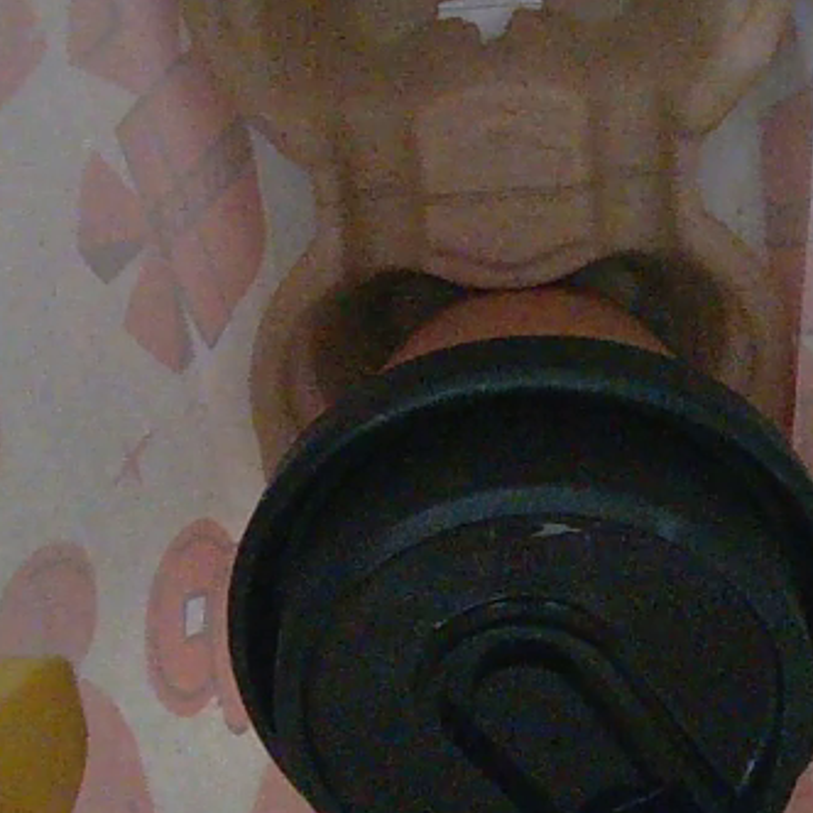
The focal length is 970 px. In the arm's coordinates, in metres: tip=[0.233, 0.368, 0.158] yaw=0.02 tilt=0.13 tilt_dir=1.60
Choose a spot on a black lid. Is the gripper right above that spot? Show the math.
Black lid: at (544, 591)
Where the gripper would land: (501, 577)
Offset right in the picture ≈ 0.005 m
Offset up in the picture ≈ -0.002 m
Picture right, in the arm's axes = (cos(yaw), sin(yaw)) = (cos(0.02), sin(0.02)) = (1.000, 0.020)
Picture up, in the arm's axes = (-sin(yaw), cos(yaw)) = (-0.020, 1.000)
Move = offset right × picture right + offset up × picture up = 0.005 × (1.000, 0.020) + (-0.002) × (-0.020, 1.000) = (0.005, -0.002) m
Goal = tip + move = (0.233, 0.368) + (0.005, -0.002) = (0.238, 0.366) m
Length of the move = √(0.005² + (-0.002)²) = 0.005 m
Lined up (within 0.02 m)? 0.005 < 0.02, so yes
